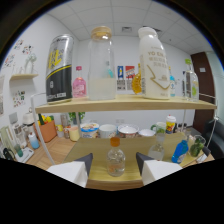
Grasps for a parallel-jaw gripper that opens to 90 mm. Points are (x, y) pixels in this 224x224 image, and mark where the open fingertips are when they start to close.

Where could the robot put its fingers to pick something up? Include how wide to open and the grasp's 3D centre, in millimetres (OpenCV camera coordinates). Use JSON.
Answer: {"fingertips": [[101, 149], [129, 153]], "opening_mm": 57, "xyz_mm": [5, 77, 159]}

